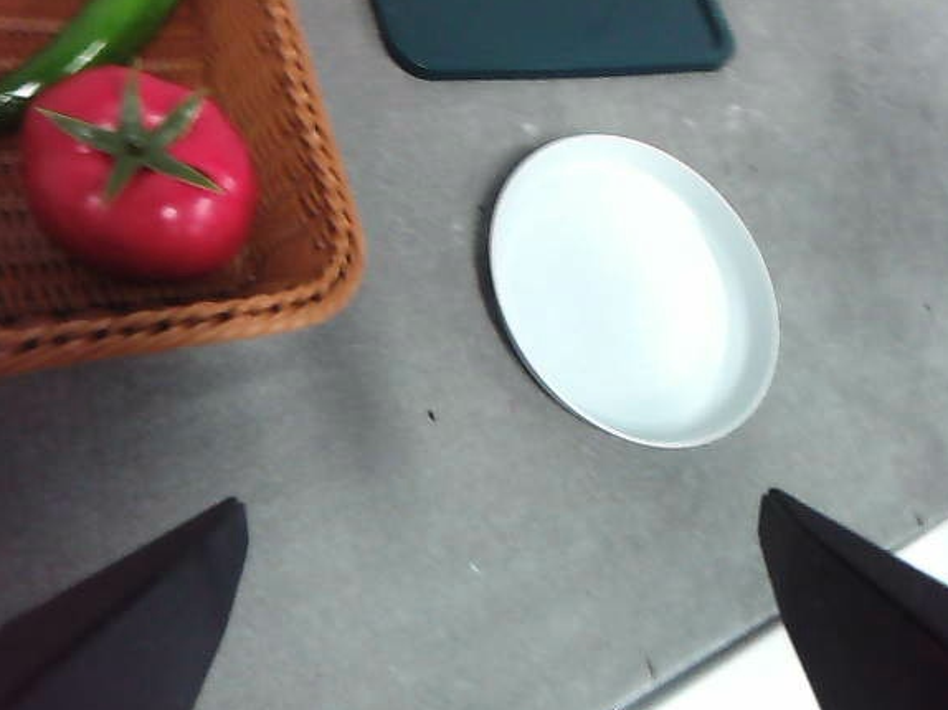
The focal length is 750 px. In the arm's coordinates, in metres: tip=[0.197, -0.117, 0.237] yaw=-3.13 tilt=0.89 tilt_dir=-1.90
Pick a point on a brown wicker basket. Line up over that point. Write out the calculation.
Brown wicker basket: pixel (303, 251)
Going straight down, the gripper lands at: (307, 632)
Offset right in the picture: about -0.025 m
Offset up in the picture: about 0.145 m
Picture right, in the arm's axes = (cos(yaw), sin(yaw)) = (cos(-3.13), sin(-3.13)) = (-1.000, -0.012)
Picture up, in the arm's axes = (-sin(yaw), cos(yaw)) = (0.012, -1.000)
Move = offset right * picture right + offset up * picture up = -0.025 * (-1.000, -0.012) + 0.145 * (0.012, -1.000) = (0.027, -0.145) m
Goal = tip + move = (0.197, -0.117) + (0.027, -0.145) = (0.224, -0.262) m
Length of the move = sqrt(0.027^2 + (-0.145)^2) = 0.147 m
Lined up before moving (within 0.02 m)? 0.147 >= 0.02, so no
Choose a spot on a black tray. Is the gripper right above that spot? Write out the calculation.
Black tray: pixel (534, 4)
Going straight down, the gripper lands at: (307, 632)
Offset right in the picture: about 0.098 m
Offset up in the picture: about 0.375 m
Picture right, in the arm's axes = (cos(yaw), sin(yaw)) = (cos(-3.13), sin(-3.13)) = (-1.000, -0.012)
Picture up, in the arm's axes = (-sin(yaw), cos(yaw)) = (0.012, -1.000)
Move = offset right * picture right + offset up * picture up = 0.098 * (-1.000, -0.012) + 0.375 * (0.012, -1.000) = (-0.093, -0.376) m
Goal = tip + move = (0.197, -0.117) + (-0.093, -0.376) = (0.104, -0.493) m
Length of the move = sqrt((-0.093)^2 + (-0.376)^2) = 0.387 m
Lined up (within 0.02 m)? 0.387 >= 0.02, so no
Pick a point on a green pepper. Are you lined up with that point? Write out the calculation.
Green pepper: pixel (90, 27)
Going straight down, the gripper lands at: (307, 632)
Offset right in the picture: about -0.123 m
Offset up in the picture: about 0.230 m
Picture right, in the arm's axes = (cos(yaw), sin(yaw)) = (cos(-3.13), sin(-3.13)) = (-1.000, -0.012)
Picture up, in the arm's axes = (-sin(yaw), cos(yaw)) = (0.012, -1.000)
Move = offset right * picture right + offset up * picture up = -0.123 * (-1.000, -0.012) + 0.230 * (0.012, -1.000) = (0.126, -0.229) m
Goal = tip + move = (0.197, -0.117) + (0.126, -0.229) = (0.323, -0.346) m
Length of the move = sqrt(0.126^2 + (-0.229)^2) = 0.261 m
Lined up (within 0.02 m)? 0.261 >= 0.02, so no
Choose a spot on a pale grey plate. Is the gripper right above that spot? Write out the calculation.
Pale grey plate: pixel (636, 286)
Going straight down, the gripper lands at: (307, 632)
Offset right in the picture: about 0.167 m
Offset up in the picture: about 0.191 m
Picture right, in the arm's axes = (cos(yaw), sin(yaw)) = (cos(-3.13), sin(-3.13)) = (-1.000, -0.012)
Picture up, in the arm's axes = (-sin(yaw), cos(yaw)) = (0.012, -1.000)
Move = offset right * picture right + offset up * picture up = 0.167 * (-1.000, -0.012) + 0.191 * (0.012, -1.000) = (-0.165, -0.193) m
Goal = tip + move = (0.197, -0.117) + (-0.165, -0.193) = (0.032, -0.310) m
Length of the move = sqrt((-0.165)^2 + (-0.193)^2) = 0.254 m
Lined up (within 0.02 m)? 0.254 >= 0.02, so no
